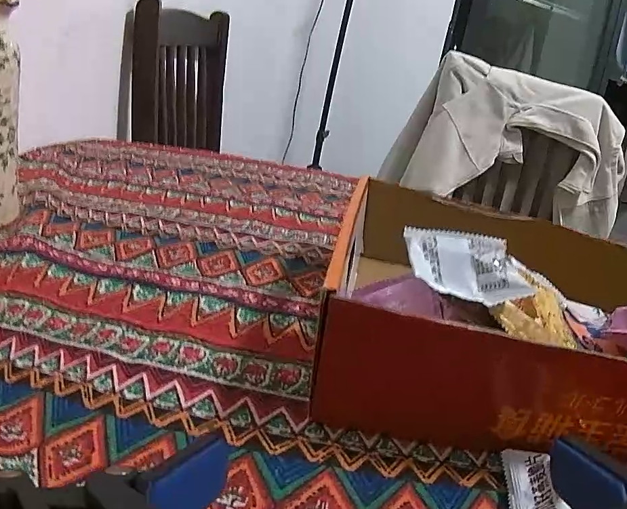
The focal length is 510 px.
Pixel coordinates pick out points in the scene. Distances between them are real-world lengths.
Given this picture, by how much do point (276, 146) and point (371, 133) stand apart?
0.371 metres

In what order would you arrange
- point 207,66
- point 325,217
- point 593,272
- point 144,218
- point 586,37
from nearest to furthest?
1. point 593,272
2. point 144,218
3. point 325,217
4. point 207,66
5. point 586,37

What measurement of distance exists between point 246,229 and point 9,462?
313 mm

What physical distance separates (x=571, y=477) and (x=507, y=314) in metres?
0.145

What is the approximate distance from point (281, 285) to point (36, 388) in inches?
7.53

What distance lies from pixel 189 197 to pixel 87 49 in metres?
0.361

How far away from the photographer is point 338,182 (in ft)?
2.160

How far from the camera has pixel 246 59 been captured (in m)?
1.336

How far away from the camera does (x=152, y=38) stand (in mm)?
765

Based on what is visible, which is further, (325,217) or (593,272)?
(325,217)

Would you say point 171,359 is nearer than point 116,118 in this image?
Yes

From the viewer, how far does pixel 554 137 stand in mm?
1118

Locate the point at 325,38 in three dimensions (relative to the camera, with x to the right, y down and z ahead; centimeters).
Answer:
(2.0, -77.3, 170.6)

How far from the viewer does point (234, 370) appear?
268 millimetres

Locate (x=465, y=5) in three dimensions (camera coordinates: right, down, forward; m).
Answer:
(0.555, -1.000, 1.770)

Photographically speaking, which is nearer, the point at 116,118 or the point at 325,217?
the point at 325,217

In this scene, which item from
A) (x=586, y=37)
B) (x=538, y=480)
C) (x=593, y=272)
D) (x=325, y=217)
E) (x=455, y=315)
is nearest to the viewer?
(x=538, y=480)

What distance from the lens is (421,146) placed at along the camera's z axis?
46.26 inches

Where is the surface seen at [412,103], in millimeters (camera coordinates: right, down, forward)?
(361, -583, 1856)

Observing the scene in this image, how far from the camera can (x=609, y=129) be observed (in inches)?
42.57

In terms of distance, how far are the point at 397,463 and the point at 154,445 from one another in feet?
0.367

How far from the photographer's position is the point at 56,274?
32.8cm

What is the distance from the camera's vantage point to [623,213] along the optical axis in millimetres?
3266
